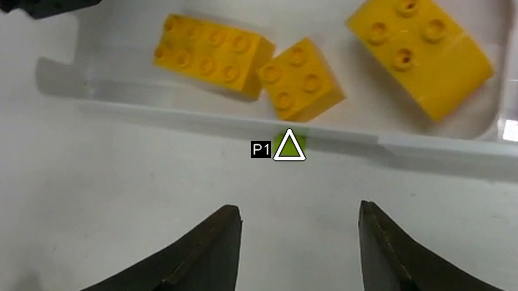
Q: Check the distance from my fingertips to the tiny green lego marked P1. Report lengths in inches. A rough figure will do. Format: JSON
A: {"result_in": 4}
